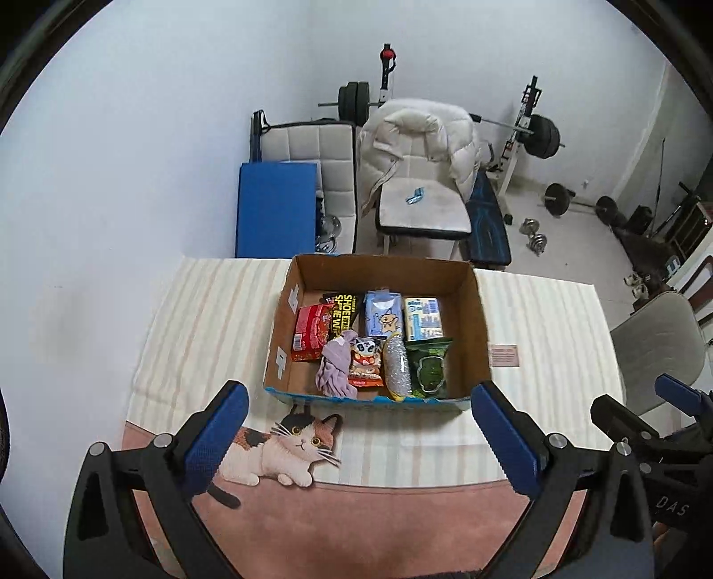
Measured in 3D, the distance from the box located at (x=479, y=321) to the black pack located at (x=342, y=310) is 9.8 inches.
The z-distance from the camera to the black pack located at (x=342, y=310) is 20.2 inches.
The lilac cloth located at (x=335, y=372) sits 16.1 inches from the camera.
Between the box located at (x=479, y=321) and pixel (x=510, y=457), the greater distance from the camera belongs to the box located at (x=479, y=321).
